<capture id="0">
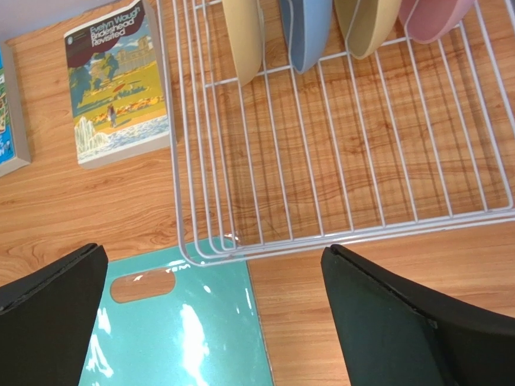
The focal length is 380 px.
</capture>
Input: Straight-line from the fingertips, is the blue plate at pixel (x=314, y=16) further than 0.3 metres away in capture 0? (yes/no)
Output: No.
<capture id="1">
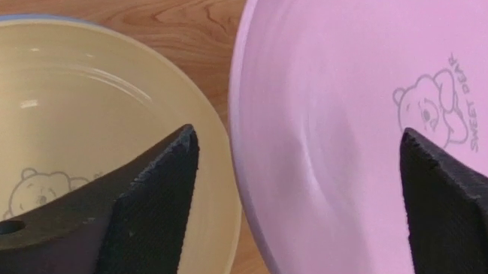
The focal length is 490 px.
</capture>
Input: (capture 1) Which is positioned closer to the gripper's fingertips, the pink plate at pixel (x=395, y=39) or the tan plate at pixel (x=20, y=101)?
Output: The pink plate.
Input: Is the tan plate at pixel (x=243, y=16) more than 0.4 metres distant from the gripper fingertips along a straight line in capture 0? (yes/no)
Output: No.
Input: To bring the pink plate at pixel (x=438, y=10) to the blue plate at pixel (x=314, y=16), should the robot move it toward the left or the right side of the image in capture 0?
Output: Left.
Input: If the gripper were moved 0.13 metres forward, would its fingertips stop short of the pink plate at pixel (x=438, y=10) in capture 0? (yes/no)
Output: Yes.
